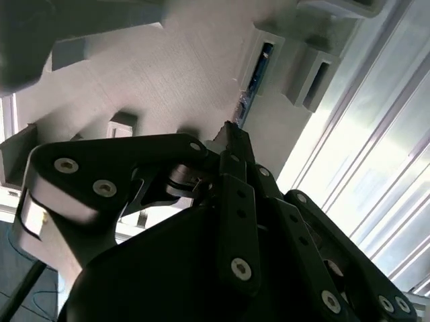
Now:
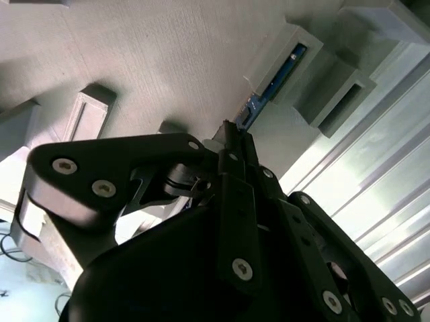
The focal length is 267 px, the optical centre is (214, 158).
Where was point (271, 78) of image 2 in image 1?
[250, 76]
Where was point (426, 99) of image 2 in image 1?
[402, 57]
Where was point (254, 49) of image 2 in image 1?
[236, 54]
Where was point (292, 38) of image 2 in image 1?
[258, 41]
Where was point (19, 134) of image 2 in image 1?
hidden
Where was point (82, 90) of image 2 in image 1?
[111, 120]
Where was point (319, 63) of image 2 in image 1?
[293, 52]
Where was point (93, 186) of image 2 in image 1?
on the gripper
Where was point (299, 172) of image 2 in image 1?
[304, 147]
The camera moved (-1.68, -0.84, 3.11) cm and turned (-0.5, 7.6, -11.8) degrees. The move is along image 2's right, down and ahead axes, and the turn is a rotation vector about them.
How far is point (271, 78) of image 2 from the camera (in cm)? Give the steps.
Same point in image 1: (250, 76)
Lens distortion: small
Corrected for the turn = (250, 76) rotated by (0.5, -7.6, 11.8) degrees = (231, 80)
Parallax in x = 231 − 271 = -40 px
Pixels from centre = 231 − 214 = 17 px
Depth = (focal length × move right − pixels from centre × move ahead) ÷ parallax = (267 × (-1.68) − 17 × 3.11) ÷ (-40) = (-448.56 − 52.87) ÷ (-40) = -501.43 ÷ (-40) = 12.5 cm
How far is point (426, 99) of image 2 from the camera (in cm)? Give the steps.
Same point in image 1: (402, 57)
Lens distortion: too large to triangulate
Depth by eye ≈ 16.3 cm
